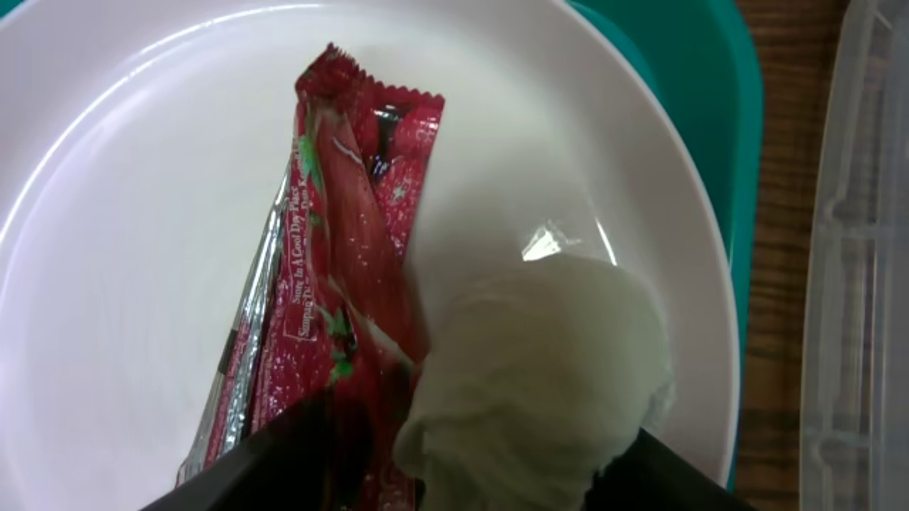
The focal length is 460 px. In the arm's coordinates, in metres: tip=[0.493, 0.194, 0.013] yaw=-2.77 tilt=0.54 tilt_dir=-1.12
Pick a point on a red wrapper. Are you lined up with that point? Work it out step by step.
Red wrapper: at (343, 341)
Spot straight below the gripper: (449, 422)
Gap right in the image ≈ -0.020 m
Gap up in the image ≈ 0.017 m
Image right, in the arm's axes = (cos(yaw), sin(yaw)) = (cos(-2.77), sin(-2.77)) = (-0.932, -0.363)
Image up, in the arm's axes = (-sin(yaw), cos(yaw)) = (0.363, -0.932)
Move = gap right × image right + gap up × image up = -0.020 × (-0.932, -0.363) + 0.017 × (0.363, -0.932) = (0.025, -0.009) m
Target = tip + move = (0.493, 0.194) + (0.025, -0.009) = (0.518, 0.185) m
Length of the move = √(0.025² + (-0.009)²) = 0.027 m
Lined up (within 0.02 m)? 0.027 ≥ 0.02, so no
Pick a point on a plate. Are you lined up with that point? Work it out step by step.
Plate: at (147, 97)
Spot straight below the gripper: (449, 422)
Gap right in the image ≈ -0.075 m
Gap up in the image ≈ 0.073 m
Image right, in the arm's axes = (cos(yaw), sin(yaw)) = (cos(-2.77), sin(-2.77)) = (-0.932, -0.363)
Image up, in the arm's axes = (-sin(yaw), cos(yaw)) = (0.363, -0.932)
Move = gap right × image right + gap up × image up = -0.075 × (-0.932, -0.363) + 0.073 × (0.363, -0.932) = (0.096, -0.041) m
Target = tip + move = (0.493, 0.194) + (0.096, -0.041) = (0.589, 0.153) m
Length of the move = √(0.096² + (-0.041)²) = 0.104 m
Lined up (within 0.02 m)? 0.104 ≥ 0.02, so no
